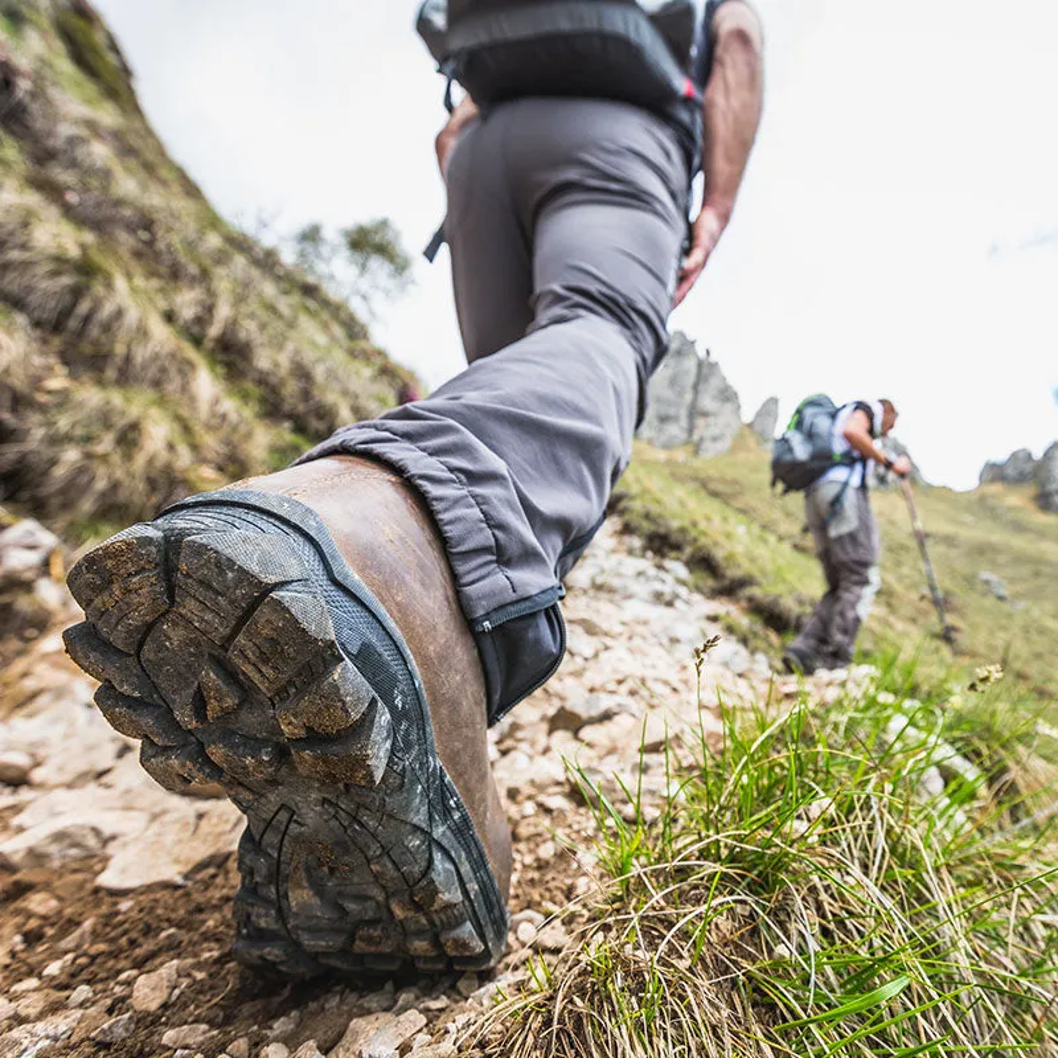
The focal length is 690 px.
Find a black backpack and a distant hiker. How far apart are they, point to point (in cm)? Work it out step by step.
Black backpack: at (808, 446), depth ≈ 409.6 cm
Distant hiker: at (843, 528), depth ≈ 388.8 cm
Gap in the image plane ≈ 49.8 cm
Depth gap = 409.6 - 388.8 = 20.8 cm
Distance = sqrt(gap in the image plane^2 + depth gap^2) = sqrt(49.8^2 + 20.8^2) = 54.0 cm
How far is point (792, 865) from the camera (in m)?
1.235
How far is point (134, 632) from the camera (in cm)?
94.5
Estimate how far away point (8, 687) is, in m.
1.922
